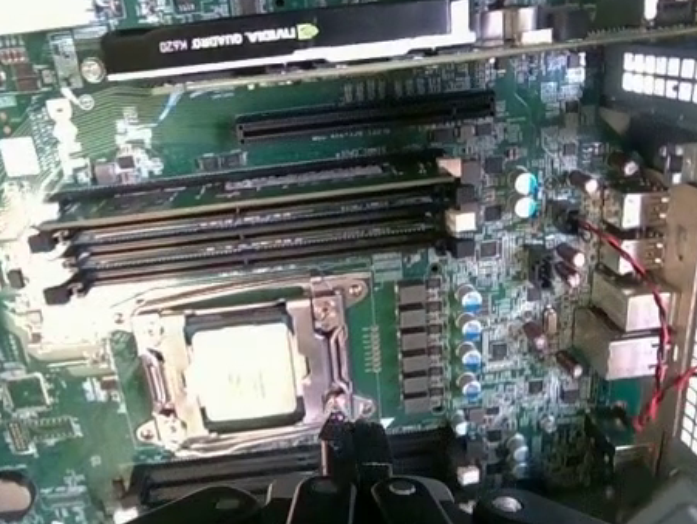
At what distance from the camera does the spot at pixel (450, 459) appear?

26 centimeters

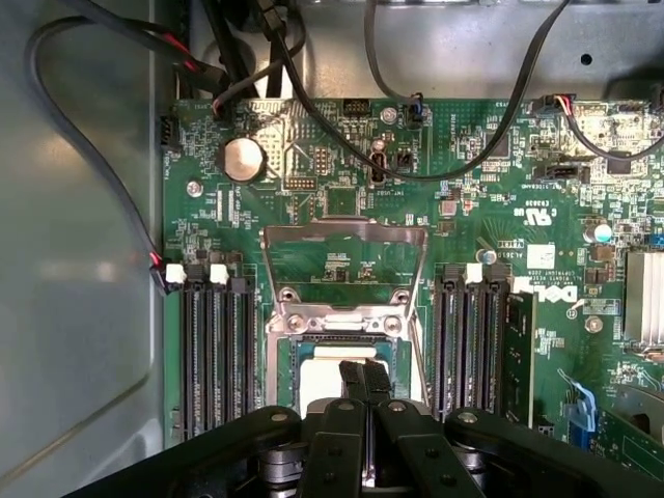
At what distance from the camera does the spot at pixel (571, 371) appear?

20 centimeters

